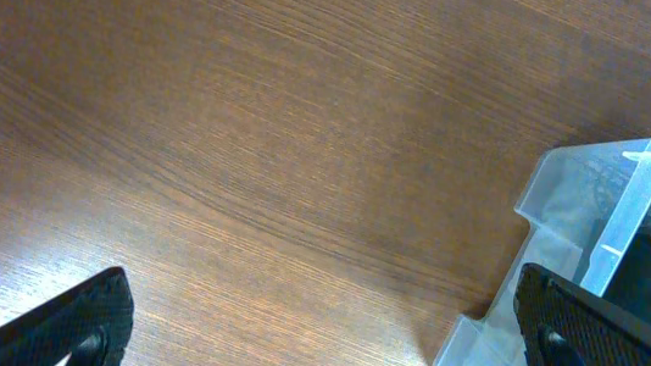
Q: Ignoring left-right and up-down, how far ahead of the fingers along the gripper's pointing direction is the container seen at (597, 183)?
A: ~16.4 centimetres
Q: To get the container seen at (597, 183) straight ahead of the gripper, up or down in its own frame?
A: Down
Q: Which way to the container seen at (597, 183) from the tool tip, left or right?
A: Right
